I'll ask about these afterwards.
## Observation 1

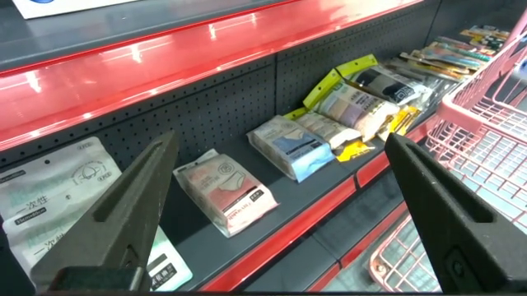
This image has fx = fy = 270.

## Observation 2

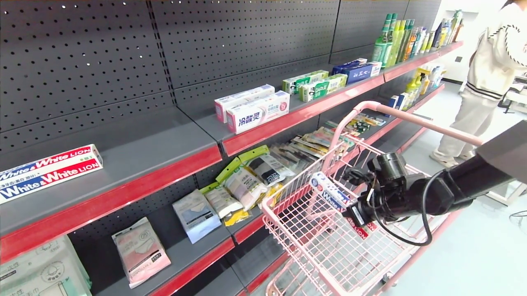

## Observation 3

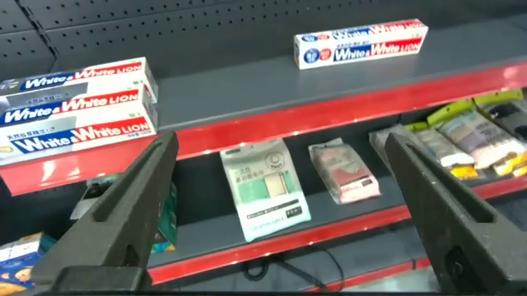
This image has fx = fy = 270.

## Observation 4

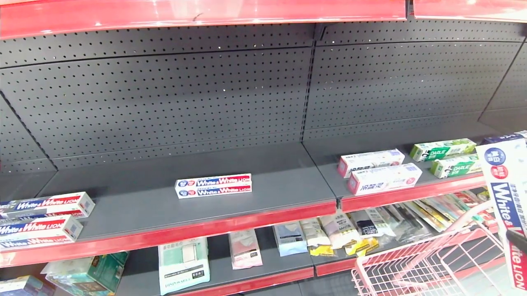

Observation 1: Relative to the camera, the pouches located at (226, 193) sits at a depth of 0.522 m.
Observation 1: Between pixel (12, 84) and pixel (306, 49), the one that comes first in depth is pixel (12, 84).
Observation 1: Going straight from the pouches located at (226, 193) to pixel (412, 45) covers 0.931 m.
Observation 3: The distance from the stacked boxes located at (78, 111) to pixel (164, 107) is 0.103 m.
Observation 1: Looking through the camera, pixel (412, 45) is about 1.000 m away.
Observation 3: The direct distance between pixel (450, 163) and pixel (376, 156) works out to 0.188 m.
